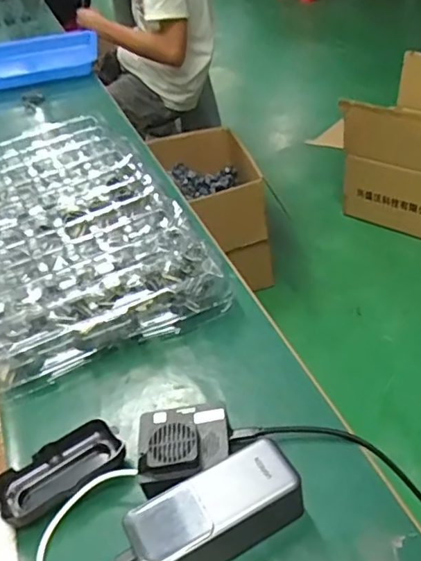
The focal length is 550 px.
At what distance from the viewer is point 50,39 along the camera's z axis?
1.38 m

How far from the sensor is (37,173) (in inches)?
30.87

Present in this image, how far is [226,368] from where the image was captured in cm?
55.2

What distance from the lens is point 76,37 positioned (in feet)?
4.48

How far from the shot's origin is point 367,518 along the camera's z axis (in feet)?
1.32

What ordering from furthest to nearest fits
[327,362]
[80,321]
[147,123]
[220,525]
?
[147,123], [327,362], [80,321], [220,525]

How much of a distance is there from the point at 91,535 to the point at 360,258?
1.49 metres

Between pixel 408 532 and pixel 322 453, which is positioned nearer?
pixel 408 532

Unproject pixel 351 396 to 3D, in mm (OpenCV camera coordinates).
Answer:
(387, 317, 1436)

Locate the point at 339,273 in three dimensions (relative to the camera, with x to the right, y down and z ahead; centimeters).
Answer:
(41.7, -1.8, 173.4)

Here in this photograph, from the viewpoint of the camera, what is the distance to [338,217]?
2041 millimetres

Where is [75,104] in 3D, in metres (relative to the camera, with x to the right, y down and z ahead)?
(-0.250, -0.327, 1.111)

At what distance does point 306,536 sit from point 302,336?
1.23 metres

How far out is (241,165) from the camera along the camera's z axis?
178.2 centimetres

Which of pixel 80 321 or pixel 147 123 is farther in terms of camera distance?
pixel 147 123

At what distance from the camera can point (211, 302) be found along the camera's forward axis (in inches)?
24.07

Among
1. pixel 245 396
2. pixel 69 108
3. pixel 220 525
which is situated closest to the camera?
pixel 220 525

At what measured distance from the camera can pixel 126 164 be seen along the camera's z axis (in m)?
0.73

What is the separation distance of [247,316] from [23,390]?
0.818ft

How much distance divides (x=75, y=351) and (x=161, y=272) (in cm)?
12.4

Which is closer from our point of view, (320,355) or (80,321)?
(80,321)

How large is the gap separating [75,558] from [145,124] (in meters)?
1.48

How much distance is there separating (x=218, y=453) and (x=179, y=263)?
0.764ft
